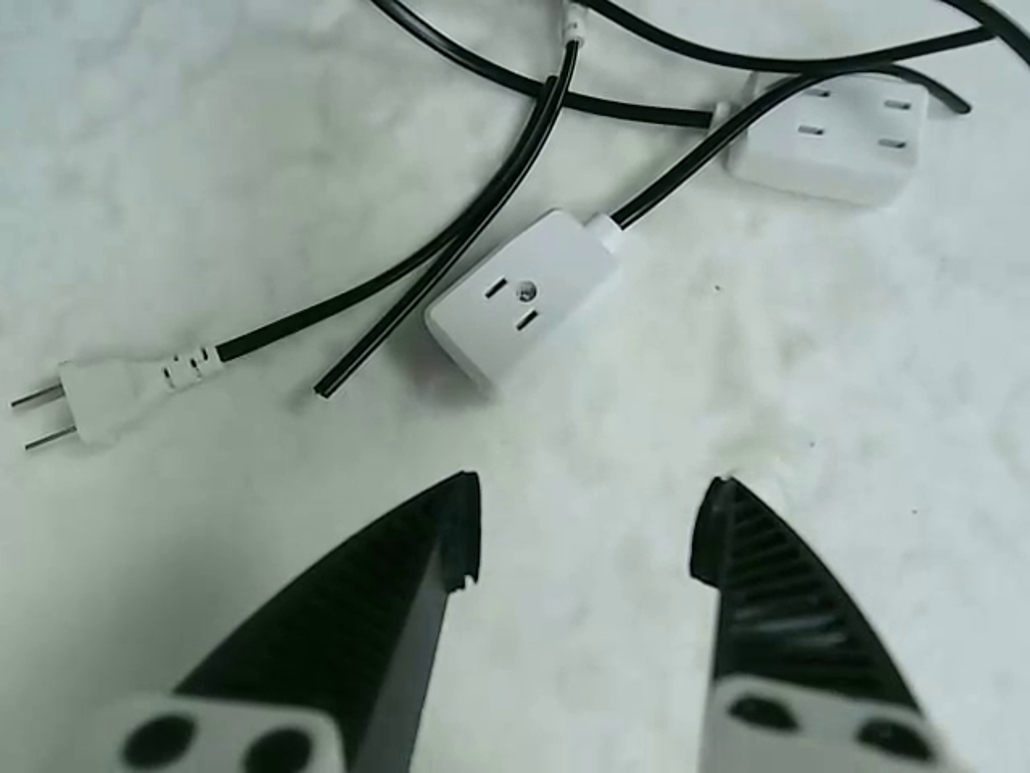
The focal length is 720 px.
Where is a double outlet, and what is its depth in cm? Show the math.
Location: (837, 132)
Edges: (760, 119), (918, 148)
Size in the image = sqrt((918 - 760)**2 + (148 - 119)**2) = 161 px
True size ~ 4.2 cm
Depth = focal length * true size / size in the image = 720 * 4.2 / 161 = 18.8 cm
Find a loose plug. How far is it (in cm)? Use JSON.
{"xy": [97, 401], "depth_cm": 19.3}
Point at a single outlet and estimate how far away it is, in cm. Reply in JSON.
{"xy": [523, 293], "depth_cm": 18.7}
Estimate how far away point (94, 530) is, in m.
0.193
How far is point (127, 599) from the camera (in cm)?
19.0
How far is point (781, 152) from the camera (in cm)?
19.9
